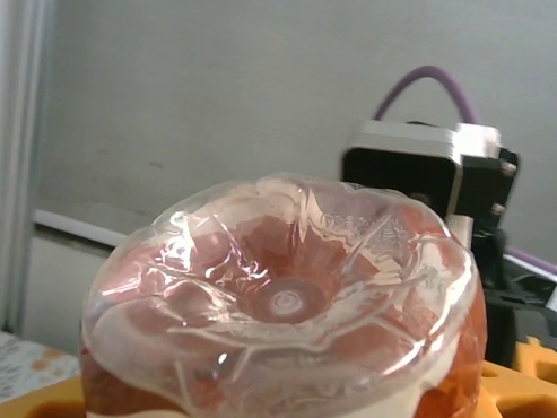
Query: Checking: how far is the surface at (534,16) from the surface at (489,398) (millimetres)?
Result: 770
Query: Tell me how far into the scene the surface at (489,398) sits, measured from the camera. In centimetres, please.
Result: 6.6
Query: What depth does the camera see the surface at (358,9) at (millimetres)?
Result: 705
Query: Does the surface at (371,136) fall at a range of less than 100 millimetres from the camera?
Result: No.
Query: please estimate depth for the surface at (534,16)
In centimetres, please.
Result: 66.6
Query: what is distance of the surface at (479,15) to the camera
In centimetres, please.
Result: 67.8
